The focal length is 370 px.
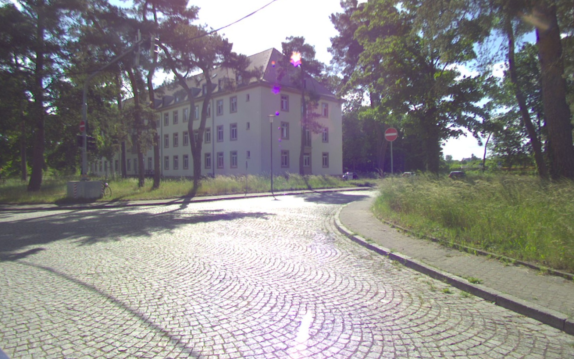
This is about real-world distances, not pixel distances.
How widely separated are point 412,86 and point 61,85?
65.3ft

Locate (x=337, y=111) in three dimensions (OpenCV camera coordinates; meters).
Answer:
(7.48, -9.98, 54.93)

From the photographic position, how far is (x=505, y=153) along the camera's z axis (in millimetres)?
78064

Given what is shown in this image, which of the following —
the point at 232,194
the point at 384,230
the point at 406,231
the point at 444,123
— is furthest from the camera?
the point at 232,194

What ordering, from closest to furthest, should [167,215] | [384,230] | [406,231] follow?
[406,231]
[384,230]
[167,215]

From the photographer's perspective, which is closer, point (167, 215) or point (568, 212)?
point (568, 212)

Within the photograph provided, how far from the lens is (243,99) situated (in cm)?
4572

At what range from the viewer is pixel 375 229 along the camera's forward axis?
395 inches

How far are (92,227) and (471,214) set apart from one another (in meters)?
9.80

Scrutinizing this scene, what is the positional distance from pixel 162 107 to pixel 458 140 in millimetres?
53195

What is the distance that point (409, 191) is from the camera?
38.1 feet

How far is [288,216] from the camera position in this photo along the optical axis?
1367 centimetres

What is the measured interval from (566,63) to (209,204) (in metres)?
15.9

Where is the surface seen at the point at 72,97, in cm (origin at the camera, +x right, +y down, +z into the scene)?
(-1265, -469, 2121)

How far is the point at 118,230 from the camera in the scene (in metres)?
10.1

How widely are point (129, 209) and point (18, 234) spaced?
6937 mm

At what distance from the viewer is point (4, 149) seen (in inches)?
1980

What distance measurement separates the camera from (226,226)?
1108 centimetres

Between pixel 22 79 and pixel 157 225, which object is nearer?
pixel 157 225

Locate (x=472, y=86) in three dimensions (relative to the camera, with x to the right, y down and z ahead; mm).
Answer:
(8566, -4192, 16996)

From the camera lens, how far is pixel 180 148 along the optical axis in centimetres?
5636

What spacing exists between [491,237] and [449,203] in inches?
65.0

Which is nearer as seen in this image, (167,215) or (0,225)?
(0,225)
